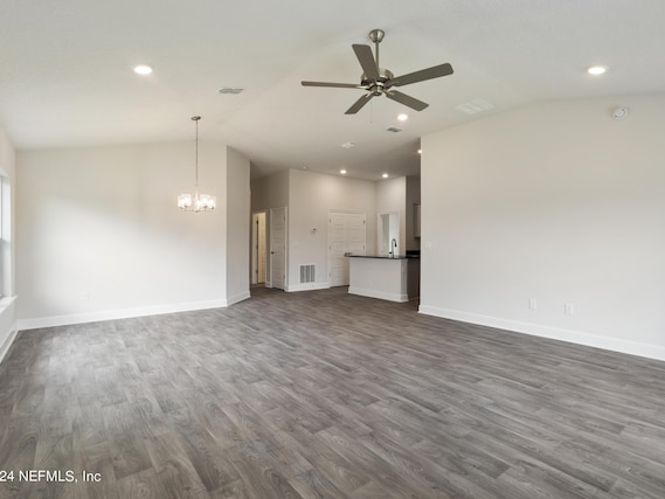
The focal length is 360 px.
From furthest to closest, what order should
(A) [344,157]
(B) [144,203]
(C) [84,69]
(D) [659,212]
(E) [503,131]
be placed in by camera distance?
(A) [344,157]
(B) [144,203]
(E) [503,131]
(D) [659,212]
(C) [84,69]

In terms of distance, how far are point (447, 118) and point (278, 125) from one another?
2.53m

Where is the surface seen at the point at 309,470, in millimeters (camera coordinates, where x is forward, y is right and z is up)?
(1961, -125, -1209)

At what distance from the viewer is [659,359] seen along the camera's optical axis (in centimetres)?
364

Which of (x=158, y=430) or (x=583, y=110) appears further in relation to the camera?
(x=583, y=110)

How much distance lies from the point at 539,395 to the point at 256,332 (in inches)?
135

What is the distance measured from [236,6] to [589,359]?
458 centimetres

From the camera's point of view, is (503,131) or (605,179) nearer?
(605,179)

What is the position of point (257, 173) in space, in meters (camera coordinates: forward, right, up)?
(9.43, -1.95, 1.99)

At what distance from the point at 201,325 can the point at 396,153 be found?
4787 millimetres

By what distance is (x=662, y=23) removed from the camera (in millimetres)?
2385

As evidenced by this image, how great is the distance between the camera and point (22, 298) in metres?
5.27

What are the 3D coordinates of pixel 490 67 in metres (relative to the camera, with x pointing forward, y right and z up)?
(3.59, 1.62, 1.86)

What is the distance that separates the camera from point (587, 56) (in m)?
3.02

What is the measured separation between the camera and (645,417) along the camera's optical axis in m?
2.44

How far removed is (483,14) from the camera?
2652 mm

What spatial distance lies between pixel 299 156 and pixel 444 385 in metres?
5.61

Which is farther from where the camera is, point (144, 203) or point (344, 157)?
point (344, 157)

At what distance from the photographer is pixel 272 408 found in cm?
270

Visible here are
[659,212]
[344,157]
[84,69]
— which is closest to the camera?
[84,69]

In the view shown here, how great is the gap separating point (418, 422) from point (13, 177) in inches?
235

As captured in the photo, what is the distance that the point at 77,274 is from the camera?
5605mm

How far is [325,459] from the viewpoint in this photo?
6.73ft
